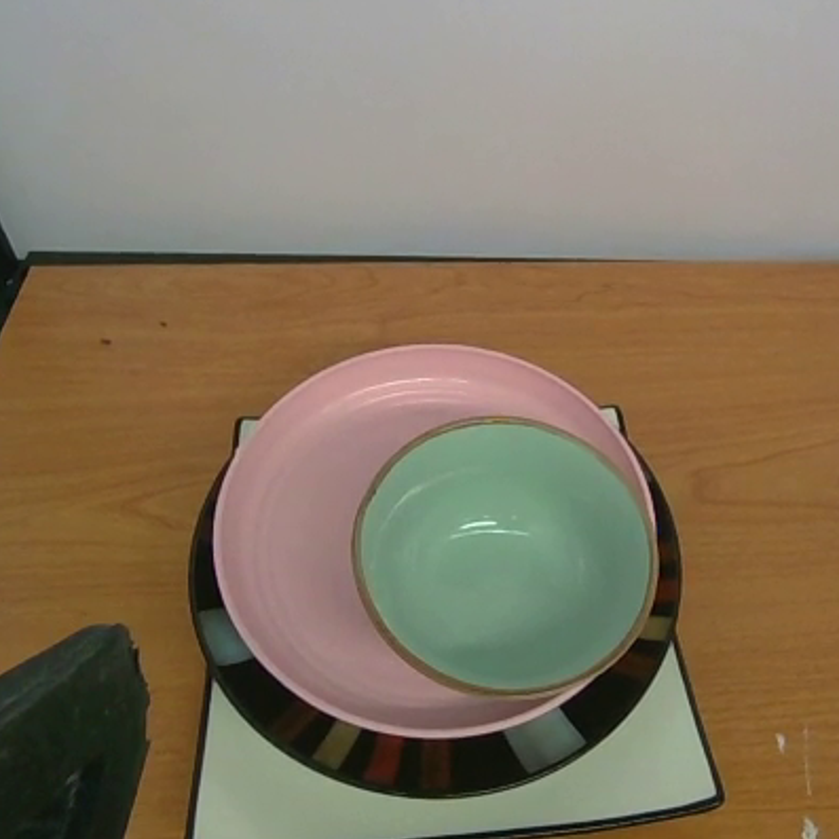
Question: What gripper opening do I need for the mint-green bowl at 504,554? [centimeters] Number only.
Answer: 11.6

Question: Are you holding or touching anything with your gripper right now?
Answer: No, I don't appear to be holding or touching anything.

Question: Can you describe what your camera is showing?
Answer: A mint-green bowl sits on a pink round plate, which rests on a dark plate with a patterned rim and a white square plate with a black edge, all on a wooden table by a pale wall.

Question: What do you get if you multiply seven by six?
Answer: Seven times six is forty-two.

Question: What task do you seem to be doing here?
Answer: I seem to be stacking or unstacking dishes on a table.

